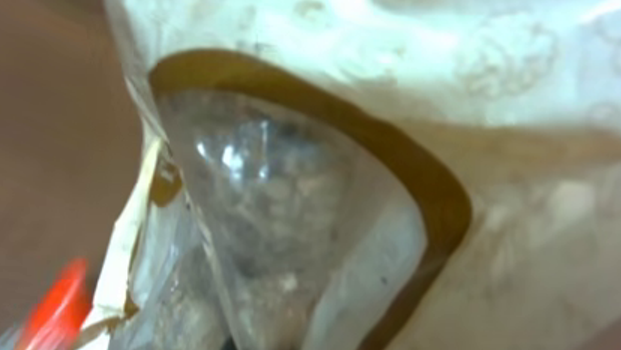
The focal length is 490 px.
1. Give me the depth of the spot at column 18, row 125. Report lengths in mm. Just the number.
505
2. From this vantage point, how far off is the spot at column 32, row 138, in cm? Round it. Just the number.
50
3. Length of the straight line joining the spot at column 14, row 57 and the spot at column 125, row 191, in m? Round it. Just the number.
0.23
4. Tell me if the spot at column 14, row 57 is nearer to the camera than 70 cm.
yes
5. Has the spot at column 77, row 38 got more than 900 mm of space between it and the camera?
no
